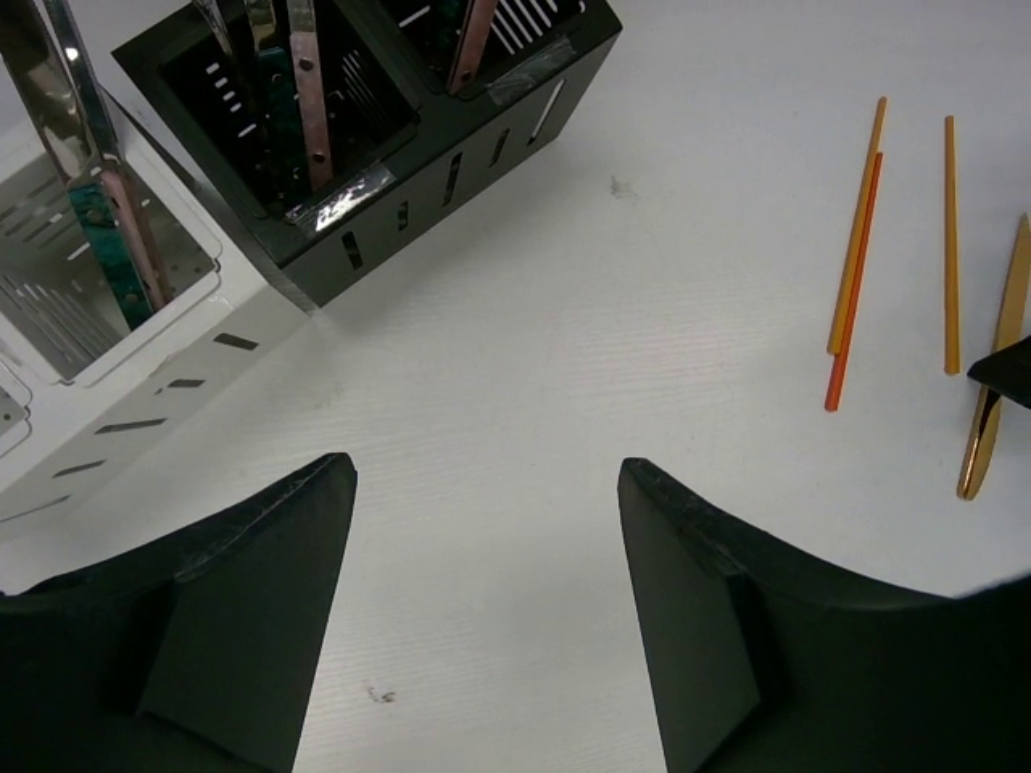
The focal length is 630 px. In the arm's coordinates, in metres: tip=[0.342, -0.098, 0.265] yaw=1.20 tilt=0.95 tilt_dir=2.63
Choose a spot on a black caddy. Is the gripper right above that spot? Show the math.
Black caddy: pixel (421, 194)
Spot straight below the gripper: (426, 443)
Error right in the picture ~ -0.009 m
Error up in the picture ~ 0.121 m
Picture right, in the arm's axes = (cos(yaw), sin(yaw)) = (cos(1.20), sin(1.20)) = (0.362, 0.932)
Picture up, in the arm's axes = (-sin(yaw), cos(yaw)) = (-0.932, 0.362)
Move = error right * picture right + error up * picture up = -0.009 * (0.362, 0.932) + 0.121 * (-0.932, 0.362) = (-0.116, 0.035) m
Goal = tip + move = (0.342, -0.098) + (-0.116, 0.035) = (0.226, -0.063) m
Distance to move = sqrt((-0.116)**2 + 0.035**2) = 0.121 m
Lined up (within 0.02 m)? 0.121 >= 0.02, so no
